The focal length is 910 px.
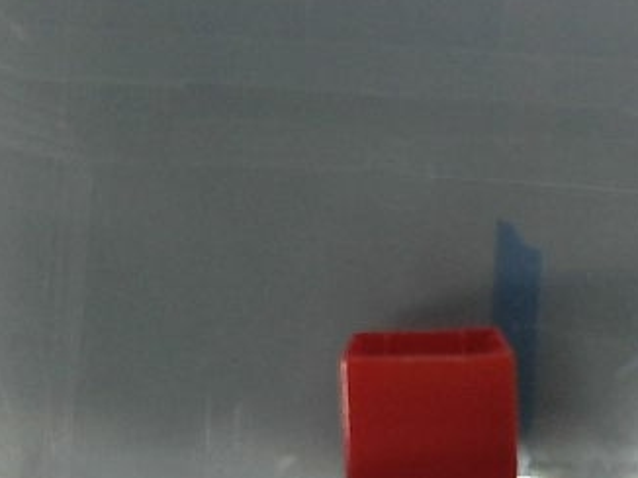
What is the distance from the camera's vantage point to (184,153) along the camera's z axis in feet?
0.648

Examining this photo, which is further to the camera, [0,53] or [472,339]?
[0,53]

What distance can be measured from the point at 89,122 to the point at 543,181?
0.098 meters

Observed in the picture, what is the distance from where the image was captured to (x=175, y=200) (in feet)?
0.650

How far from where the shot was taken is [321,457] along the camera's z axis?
0.648 ft

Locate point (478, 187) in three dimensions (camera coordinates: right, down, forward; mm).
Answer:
(34, -11, 192)

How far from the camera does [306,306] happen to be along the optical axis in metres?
0.196

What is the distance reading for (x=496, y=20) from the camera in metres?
0.190

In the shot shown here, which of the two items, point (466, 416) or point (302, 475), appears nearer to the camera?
point (466, 416)

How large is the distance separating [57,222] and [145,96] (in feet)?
0.109

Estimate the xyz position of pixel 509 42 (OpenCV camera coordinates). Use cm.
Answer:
(4.0, -4.2, 19.0)

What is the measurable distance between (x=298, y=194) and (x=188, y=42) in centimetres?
4.0

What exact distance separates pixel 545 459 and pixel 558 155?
66 millimetres

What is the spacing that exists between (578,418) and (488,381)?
1.80 inches

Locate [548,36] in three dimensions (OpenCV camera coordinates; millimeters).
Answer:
(49, -43, 189)

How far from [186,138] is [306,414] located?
65mm

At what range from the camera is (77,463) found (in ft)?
0.664

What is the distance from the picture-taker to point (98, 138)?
0.653 ft

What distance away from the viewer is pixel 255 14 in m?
0.195

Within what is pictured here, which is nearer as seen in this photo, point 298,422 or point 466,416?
point 466,416

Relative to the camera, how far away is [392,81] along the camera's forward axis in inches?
7.58
